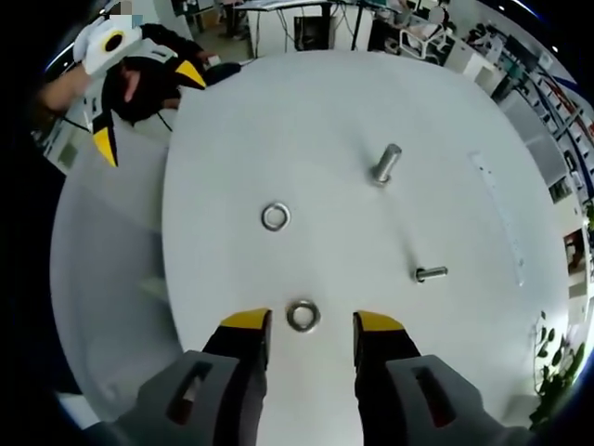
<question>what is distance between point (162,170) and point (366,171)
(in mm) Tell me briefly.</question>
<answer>323 mm or so.</answer>
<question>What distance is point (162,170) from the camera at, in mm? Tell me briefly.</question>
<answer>Somewhere near 261 mm.</answer>
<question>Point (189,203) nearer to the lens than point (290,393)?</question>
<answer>nope</answer>
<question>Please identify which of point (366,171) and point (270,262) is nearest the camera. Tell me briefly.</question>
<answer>The closer one is point (270,262).</answer>
